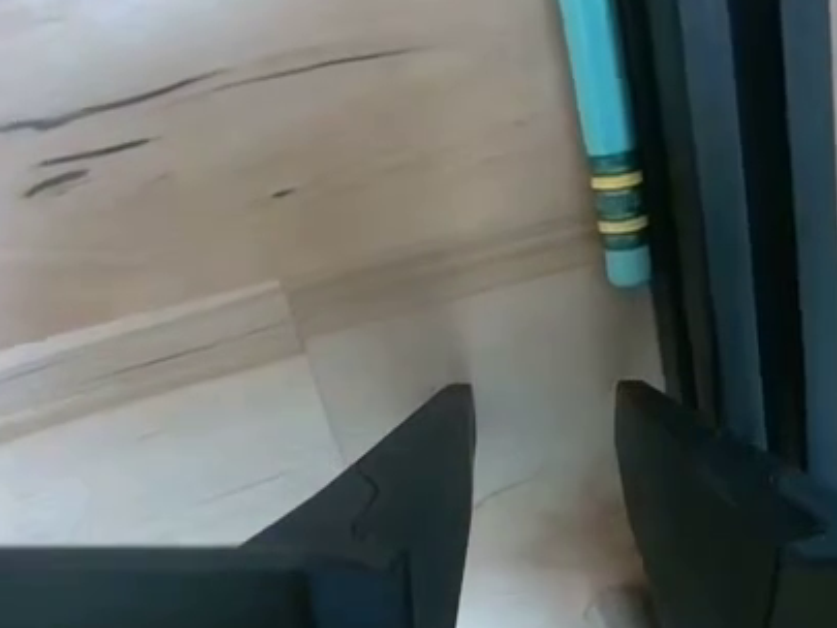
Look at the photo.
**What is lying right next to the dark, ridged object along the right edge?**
A teal pencil is lying right next to the dark, ridged object.

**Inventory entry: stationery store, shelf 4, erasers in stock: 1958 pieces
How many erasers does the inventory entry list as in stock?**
The entry lists 1958 pieces in stock.

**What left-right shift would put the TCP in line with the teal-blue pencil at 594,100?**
right: 0.5 cm

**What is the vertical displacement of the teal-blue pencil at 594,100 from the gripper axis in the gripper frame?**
up: 4.8 cm

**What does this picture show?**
A close view past two black gripper jaws shows a teal pencil on a light wooden surface, beside a dark blue-grey ridged object.

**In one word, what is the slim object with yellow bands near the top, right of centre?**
Pencil

